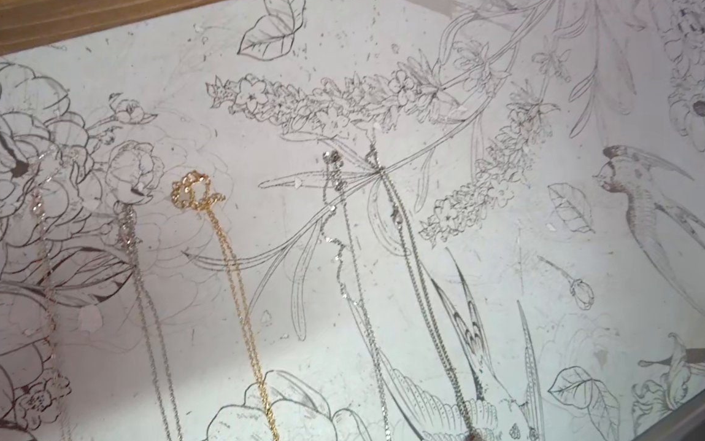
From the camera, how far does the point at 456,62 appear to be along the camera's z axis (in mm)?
326

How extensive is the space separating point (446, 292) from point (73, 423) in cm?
22.0

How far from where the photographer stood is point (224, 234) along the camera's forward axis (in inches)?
8.37

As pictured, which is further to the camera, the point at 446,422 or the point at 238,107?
the point at 446,422

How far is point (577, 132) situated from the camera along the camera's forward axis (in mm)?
374

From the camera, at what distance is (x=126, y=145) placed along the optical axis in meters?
0.195

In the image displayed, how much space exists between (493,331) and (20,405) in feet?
0.883

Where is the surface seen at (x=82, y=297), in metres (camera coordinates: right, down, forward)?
(-0.127, 0.034, 0.171)

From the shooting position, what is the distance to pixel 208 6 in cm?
23.4

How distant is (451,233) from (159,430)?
0.681 ft

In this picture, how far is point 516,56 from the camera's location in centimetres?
35.9

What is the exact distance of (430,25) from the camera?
321mm

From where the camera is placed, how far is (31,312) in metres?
0.159

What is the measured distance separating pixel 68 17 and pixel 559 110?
349 millimetres

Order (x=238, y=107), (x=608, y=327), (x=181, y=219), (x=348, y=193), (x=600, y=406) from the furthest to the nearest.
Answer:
(x=608, y=327)
(x=600, y=406)
(x=348, y=193)
(x=238, y=107)
(x=181, y=219)

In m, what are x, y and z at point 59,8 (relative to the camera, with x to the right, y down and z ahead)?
(-0.134, -0.092, 0.169)

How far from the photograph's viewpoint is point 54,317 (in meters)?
0.164

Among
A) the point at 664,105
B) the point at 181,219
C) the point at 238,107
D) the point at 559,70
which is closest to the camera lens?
the point at 181,219

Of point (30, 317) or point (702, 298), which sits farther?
point (702, 298)

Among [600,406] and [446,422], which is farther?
[600,406]

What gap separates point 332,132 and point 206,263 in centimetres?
11.0

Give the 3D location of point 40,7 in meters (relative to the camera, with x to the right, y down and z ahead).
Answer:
(-0.138, -0.090, 0.161)

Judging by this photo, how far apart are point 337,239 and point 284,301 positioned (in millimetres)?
48
